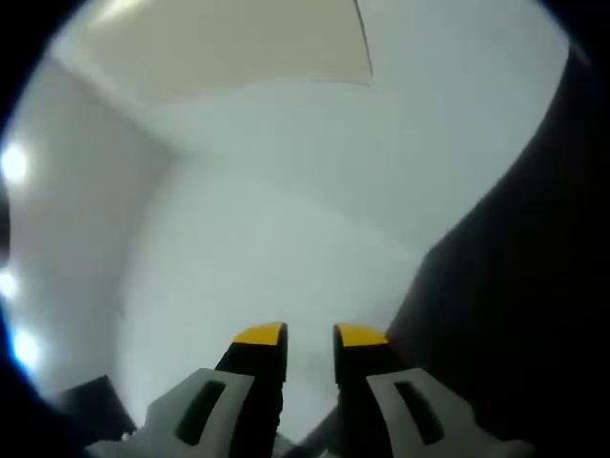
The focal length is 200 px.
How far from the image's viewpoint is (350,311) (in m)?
0.585

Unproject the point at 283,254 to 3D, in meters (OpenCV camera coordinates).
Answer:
(-0.076, 0.090, 0.714)

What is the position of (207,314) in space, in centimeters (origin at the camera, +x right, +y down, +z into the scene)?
(-43.1, 37.4, 76.8)

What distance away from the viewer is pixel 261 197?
0.812 m

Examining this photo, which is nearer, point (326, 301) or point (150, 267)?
point (326, 301)

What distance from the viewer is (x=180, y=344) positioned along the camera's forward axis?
786 mm

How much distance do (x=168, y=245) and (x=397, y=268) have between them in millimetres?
1140

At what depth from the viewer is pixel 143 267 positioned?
1.050 metres

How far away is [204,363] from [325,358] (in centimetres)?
58.9

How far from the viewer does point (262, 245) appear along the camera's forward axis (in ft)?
2.473

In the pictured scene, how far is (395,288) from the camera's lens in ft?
1.820

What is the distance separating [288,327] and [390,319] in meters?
0.337

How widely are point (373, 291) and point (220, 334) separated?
2.065ft

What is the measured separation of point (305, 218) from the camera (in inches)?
28.27

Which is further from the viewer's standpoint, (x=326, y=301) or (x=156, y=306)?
(x=156, y=306)

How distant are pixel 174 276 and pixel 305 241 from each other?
75.5 cm

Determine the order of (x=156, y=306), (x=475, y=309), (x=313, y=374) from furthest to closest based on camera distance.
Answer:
(x=156, y=306), (x=313, y=374), (x=475, y=309)

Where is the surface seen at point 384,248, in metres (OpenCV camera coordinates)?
(0.245, 0.061, 0.596)

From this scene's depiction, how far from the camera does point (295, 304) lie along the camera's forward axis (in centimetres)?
65.1

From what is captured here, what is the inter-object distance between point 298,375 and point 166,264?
35.49 inches

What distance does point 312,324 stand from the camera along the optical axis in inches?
24.19

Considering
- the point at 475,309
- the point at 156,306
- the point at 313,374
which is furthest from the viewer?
the point at 156,306

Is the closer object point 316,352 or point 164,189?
point 316,352
